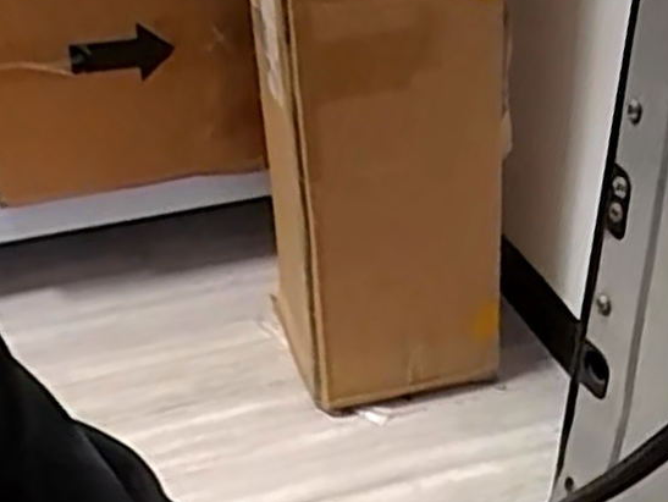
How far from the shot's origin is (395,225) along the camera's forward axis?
92.5 cm

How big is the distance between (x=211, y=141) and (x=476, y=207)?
1.091ft

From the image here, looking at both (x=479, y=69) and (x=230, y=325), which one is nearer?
(x=479, y=69)

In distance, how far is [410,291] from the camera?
0.96 metres

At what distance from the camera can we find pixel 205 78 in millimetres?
1038

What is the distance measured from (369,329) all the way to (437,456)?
142 mm

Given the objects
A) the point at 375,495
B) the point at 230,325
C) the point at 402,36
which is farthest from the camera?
the point at 230,325

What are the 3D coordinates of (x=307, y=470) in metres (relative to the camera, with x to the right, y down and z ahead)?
(-0.026, 0.215, 0.951)

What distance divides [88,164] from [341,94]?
351 millimetres

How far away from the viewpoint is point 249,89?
1056 millimetres

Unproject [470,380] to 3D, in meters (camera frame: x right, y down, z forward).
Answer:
(0.145, 0.137, 1.010)

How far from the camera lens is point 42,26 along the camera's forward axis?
3.131ft

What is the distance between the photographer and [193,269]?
1.20 metres

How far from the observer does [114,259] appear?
120.8 cm

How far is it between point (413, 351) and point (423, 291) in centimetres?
6.4

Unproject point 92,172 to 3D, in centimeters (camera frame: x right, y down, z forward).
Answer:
(-26.1, -8.5, 104.9)

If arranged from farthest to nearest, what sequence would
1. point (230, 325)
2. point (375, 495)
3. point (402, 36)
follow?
point (230, 325) > point (375, 495) > point (402, 36)

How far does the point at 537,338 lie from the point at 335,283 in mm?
277

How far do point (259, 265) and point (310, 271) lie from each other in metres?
0.28

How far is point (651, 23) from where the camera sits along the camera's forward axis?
26.1 centimetres

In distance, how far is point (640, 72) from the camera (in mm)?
270

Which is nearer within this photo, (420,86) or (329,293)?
(420,86)

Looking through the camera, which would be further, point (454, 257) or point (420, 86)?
point (454, 257)
